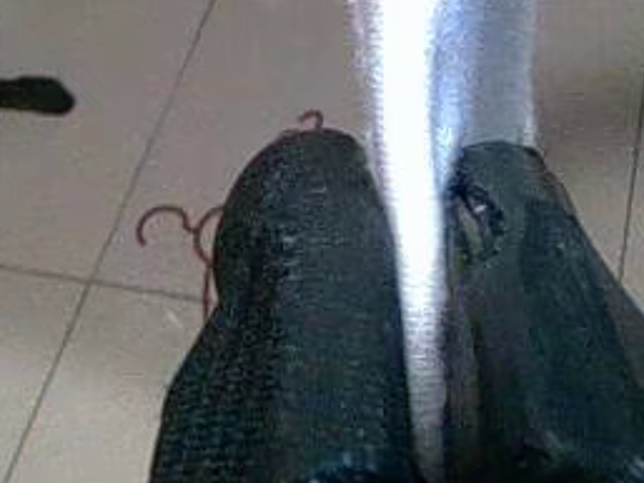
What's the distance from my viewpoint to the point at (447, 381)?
69 millimeters.
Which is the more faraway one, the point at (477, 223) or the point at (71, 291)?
The point at (71, 291).
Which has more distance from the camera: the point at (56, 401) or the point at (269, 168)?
The point at (56, 401).
